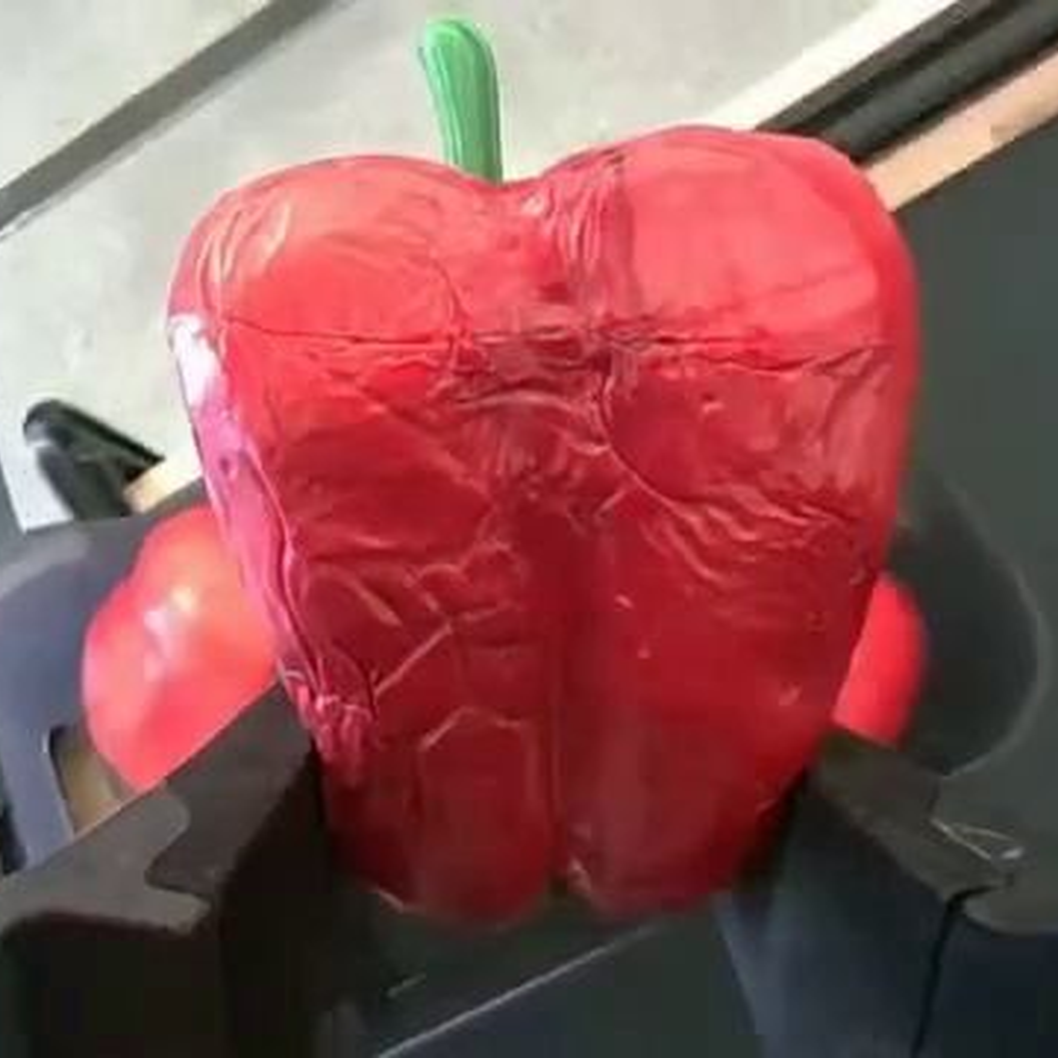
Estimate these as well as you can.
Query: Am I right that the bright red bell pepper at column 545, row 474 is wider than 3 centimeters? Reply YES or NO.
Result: YES
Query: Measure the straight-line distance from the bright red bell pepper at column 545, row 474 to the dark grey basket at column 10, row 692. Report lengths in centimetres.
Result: 21.5 centimeters
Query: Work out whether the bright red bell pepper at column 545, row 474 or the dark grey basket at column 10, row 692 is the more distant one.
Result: The dark grey basket
